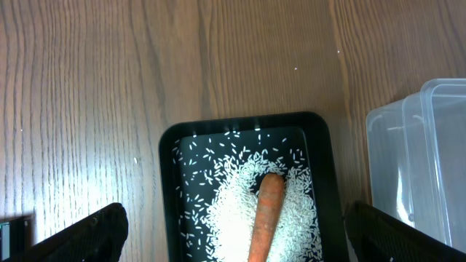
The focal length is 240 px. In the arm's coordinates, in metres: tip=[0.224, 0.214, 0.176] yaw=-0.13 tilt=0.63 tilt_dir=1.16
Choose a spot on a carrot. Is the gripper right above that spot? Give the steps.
Carrot: at (272, 185)
Going straight down, the gripper lands at: (201, 182)
Offset right in the picture ≈ 0.078 m
Offset up in the picture ≈ -0.002 m
Picture right, in the arm's axes = (cos(yaw), sin(yaw)) = (cos(-0.13), sin(-0.13)) = (0.992, -0.130)
Picture up, in the arm's axes = (-sin(yaw), cos(yaw)) = (0.130, 0.992)
Move = offset right × picture right + offset up × picture up = 0.078 × (0.992, -0.130) + (-0.002) × (0.130, 0.992) = (0.077, -0.012) m
Goal = tip + move = (0.224, 0.214) + (0.077, -0.012) = (0.301, 0.202) m
Length of the move = √(0.077² + (-0.012)²) = 0.078 m
Lined up (within 0.02 m)? 0.078 ≥ 0.02, so no
